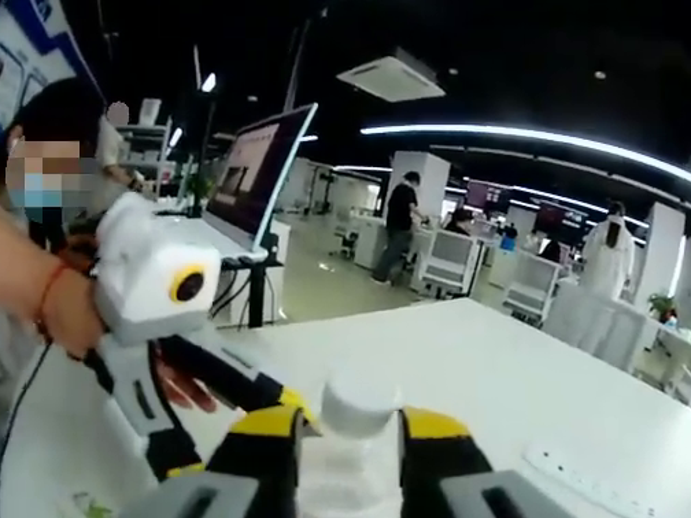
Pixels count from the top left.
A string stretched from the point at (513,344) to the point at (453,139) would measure 5.42 m.
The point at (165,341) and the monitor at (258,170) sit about 0.37 m from each other.
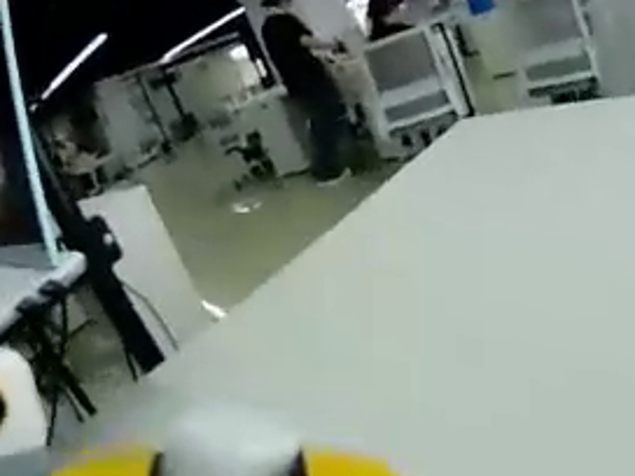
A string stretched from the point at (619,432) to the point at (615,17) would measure 1.04 m.
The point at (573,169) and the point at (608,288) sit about 0.26 m from each other.
